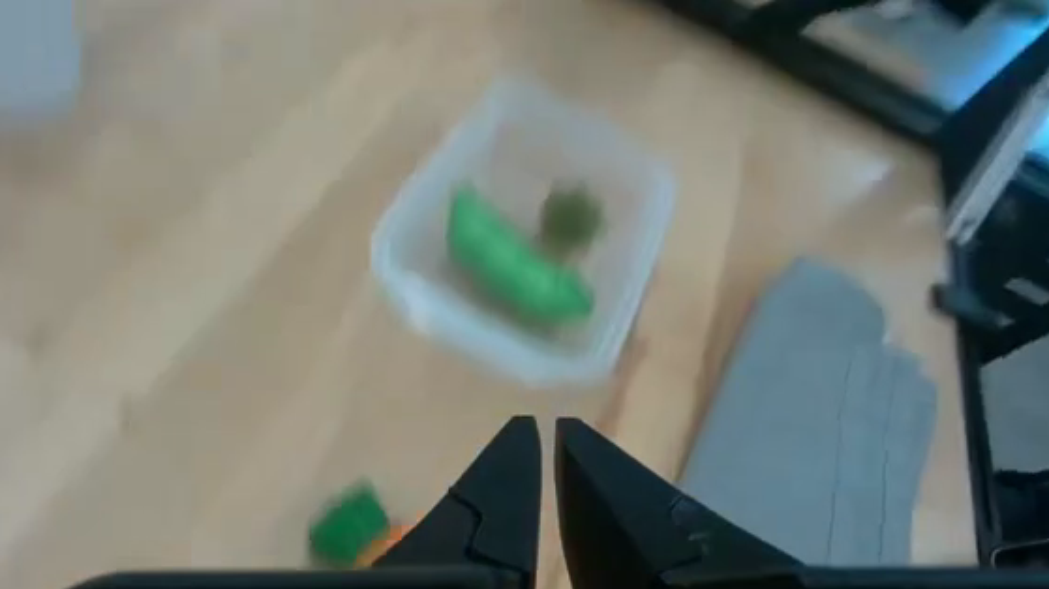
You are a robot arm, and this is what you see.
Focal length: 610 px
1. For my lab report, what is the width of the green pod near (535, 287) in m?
~0.034 m.
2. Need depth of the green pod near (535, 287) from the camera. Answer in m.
~0.322 m.
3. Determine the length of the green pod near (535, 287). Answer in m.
~0.086 m.
